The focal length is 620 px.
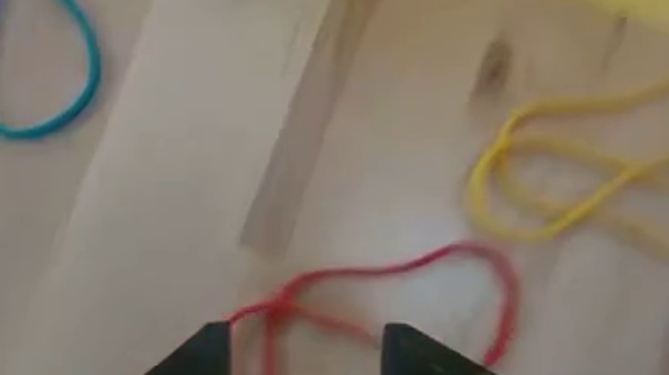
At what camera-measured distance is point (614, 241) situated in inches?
6.71

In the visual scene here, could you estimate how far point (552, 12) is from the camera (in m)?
0.177

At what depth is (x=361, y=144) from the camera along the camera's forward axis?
0.165m

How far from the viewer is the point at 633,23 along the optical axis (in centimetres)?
17.9

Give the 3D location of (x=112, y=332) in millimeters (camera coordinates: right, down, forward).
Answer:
(-57, 37, 149)

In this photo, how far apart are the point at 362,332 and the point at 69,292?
0.077 meters

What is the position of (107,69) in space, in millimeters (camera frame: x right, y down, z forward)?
(-60, -31, 158)

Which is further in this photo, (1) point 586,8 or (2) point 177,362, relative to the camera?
(1) point 586,8

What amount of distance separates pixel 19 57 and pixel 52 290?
62 millimetres

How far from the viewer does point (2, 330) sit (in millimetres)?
146

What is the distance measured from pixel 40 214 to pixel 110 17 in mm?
55

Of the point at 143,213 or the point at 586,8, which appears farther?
the point at 586,8

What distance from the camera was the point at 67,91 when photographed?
156 millimetres

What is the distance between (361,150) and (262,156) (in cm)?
2.6

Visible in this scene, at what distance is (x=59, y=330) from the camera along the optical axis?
148 mm

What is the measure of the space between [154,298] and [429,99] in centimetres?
8.9

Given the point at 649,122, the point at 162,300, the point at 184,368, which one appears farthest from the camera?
the point at 649,122

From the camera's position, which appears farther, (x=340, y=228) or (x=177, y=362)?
(x=340, y=228)

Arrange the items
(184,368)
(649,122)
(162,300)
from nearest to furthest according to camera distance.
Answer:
(184,368) < (162,300) < (649,122)

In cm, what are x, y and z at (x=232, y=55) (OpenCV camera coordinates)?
(-2.7, -3.5, 16.3)

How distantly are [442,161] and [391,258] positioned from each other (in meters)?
0.029

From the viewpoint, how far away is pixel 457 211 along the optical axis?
0.544 ft

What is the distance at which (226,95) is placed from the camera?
16.2cm
